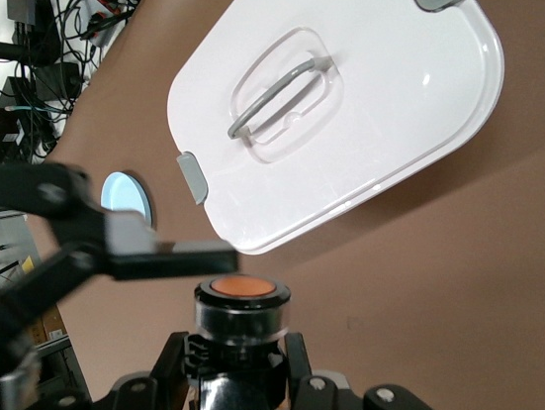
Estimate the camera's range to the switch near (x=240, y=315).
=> 12.4 cm
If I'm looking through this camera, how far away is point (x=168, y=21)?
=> 66.9 cm
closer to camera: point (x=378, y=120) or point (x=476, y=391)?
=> Point (x=378, y=120)
